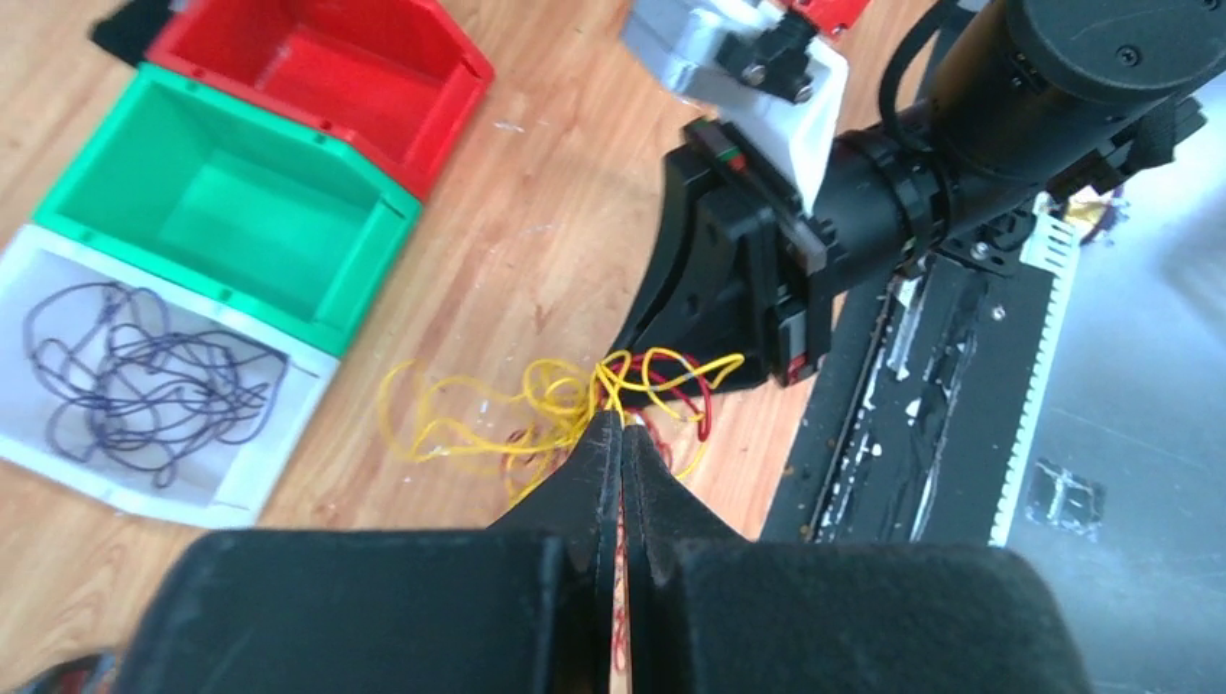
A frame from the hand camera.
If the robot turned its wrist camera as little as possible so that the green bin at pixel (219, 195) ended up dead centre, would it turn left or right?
Left
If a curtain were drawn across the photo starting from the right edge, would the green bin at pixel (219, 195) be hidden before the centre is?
No
